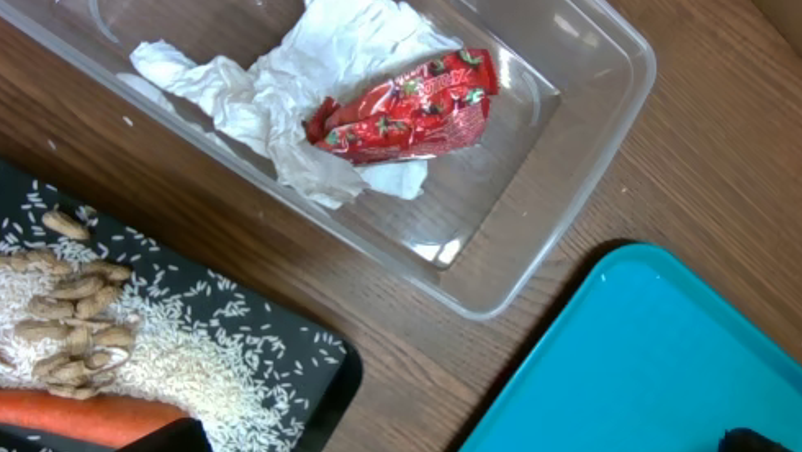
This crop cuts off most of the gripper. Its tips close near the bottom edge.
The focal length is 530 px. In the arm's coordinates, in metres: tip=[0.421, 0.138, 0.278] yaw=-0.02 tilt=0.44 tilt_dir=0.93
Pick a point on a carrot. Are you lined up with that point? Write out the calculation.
Carrot: at (108, 421)
Going straight down, the gripper lands at: (356, 268)
Offset right in the image ≈ -0.150 m
Offset up in the image ≈ -0.089 m
Image right, in the arm's axes = (cos(yaw), sin(yaw)) = (cos(-0.02), sin(-0.02)) = (1.000, -0.020)
Image up, in the arm's axes = (-sin(yaw), cos(yaw)) = (0.020, 1.000)
Move = offset right × image right + offset up × image up = -0.150 × (1.000, -0.020) + (-0.089) × (0.020, 1.000) = (-0.152, -0.086) m
New position = tip + move = (0.421, 0.138) + (-0.152, -0.086) = (0.269, 0.052) m
Distance to move = √((-0.152)² + (-0.086)²) = 0.175 m
Lined up (within 0.02 m)? 0.175 ≥ 0.02, so no
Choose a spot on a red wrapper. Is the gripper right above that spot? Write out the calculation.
Red wrapper: at (418, 118)
Going straight down, the gripper lands at: (356, 268)
Offset right in the image ≈ 0.032 m
Offset up in the image ≈ 0.094 m
Image right, in the arm's axes = (cos(yaw), sin(yaw)) = (cos(-0.02), sin(-0.02)) = (1.000, -0.020)
Image up, in the arm's axes = (-sin(yaw), cos(yaw)) = (0.020, 1.000)
Move = offset right × image right + offset up × image up = 0.032 × (1.000, -0.020) + 0.094 × (0.020, 1.000) = (0.034, 0.093) m
New position = tip + move = (0.421, 0.138) + (0.034, 0.093) = (0.455, 0.231) m
Distance to move = √(0.034² + 0.093²) = 0.099 m
Lined up (within 0.02 m)? 0.099 ≥ 0.02, so no
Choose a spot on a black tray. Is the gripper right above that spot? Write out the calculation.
Black tray: at (326, 384)
Going straight down, the gripper lands at: (356, 268)
Offset right in the image ≈ -0.021 m
Offset up in the image ≈ -0.080 m
Image right, in the arm's axes = (cos(yaw), sin(yaw)) = (cos(-0.02), sin(-0.02)) = (1.000, -0.020)
Image up, in the arm's axes = (-sin(yaw), cos(yaw)) = (0.020, 1.000)
Move = offset right × image right + offset up × image up = -0.021 × (1.000, -0.020) + (-0.080) × (0.020, 1.000) = (-0.023, -0.080) m
New position = tip + move = (0.421, 0.138) + (-0.023, -0.080) = (0.398, 0.058) m
Distance to move = √((-0.023)² + (-0.080)²) = 0.083 m
Lined up (within 0.02 m)? 0.083 ≥ 0.02, so no
